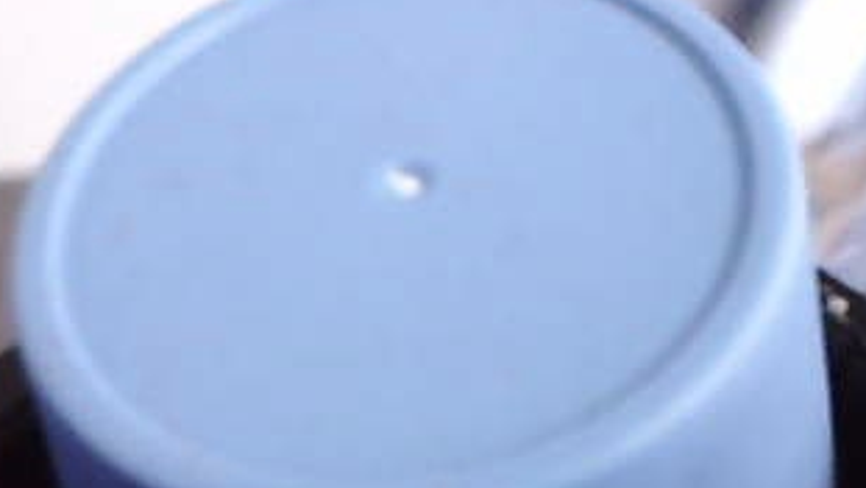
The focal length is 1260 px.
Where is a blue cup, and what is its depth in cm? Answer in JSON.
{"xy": [421, 305], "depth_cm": 8.3}
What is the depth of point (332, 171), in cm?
9.2
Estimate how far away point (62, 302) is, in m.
0.086
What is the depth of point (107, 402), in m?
0.080
